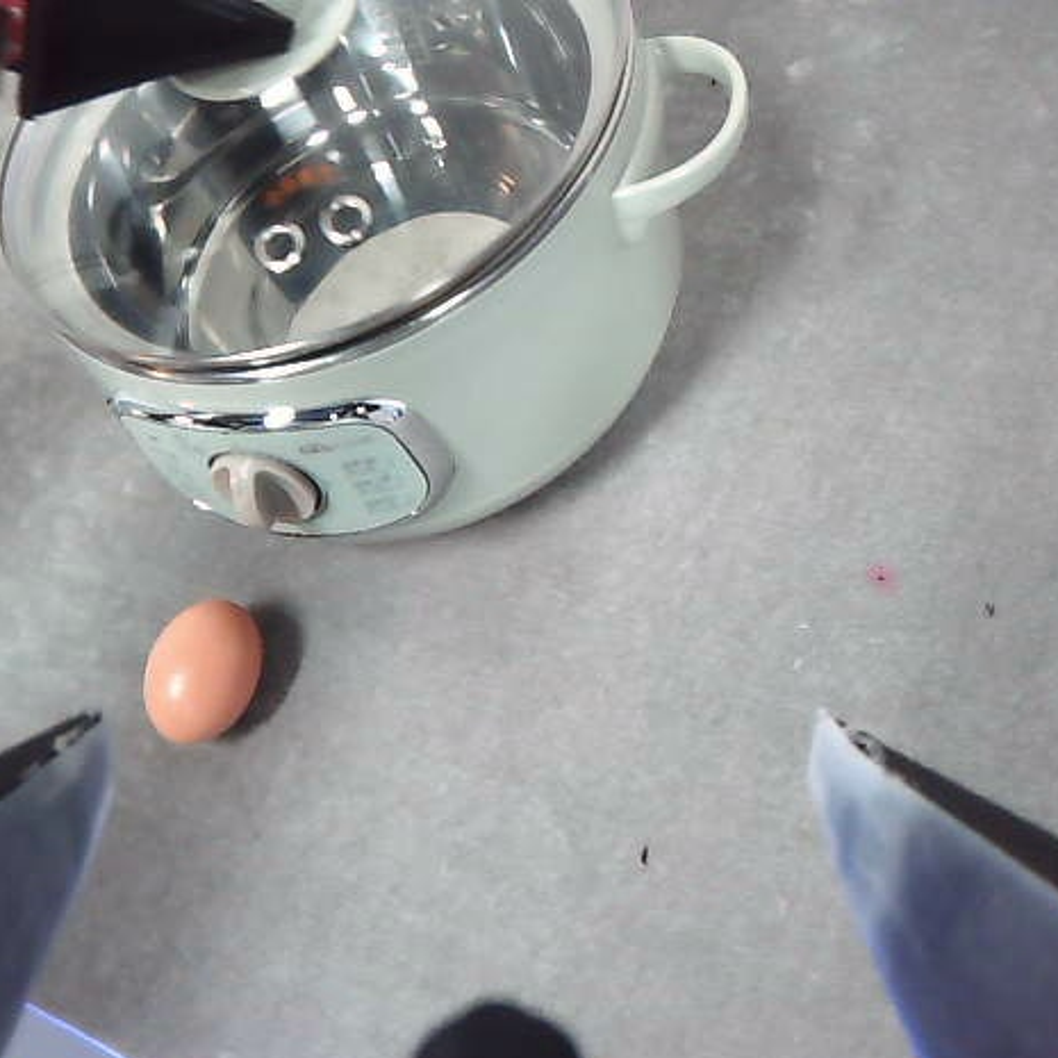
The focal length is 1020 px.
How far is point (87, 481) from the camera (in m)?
0.497
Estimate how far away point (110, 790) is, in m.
0.420
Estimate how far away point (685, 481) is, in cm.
41.2
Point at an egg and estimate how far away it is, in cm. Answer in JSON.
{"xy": [205, 670], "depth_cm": 39.4}
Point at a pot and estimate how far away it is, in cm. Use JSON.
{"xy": [535, 342], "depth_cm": 33.9}
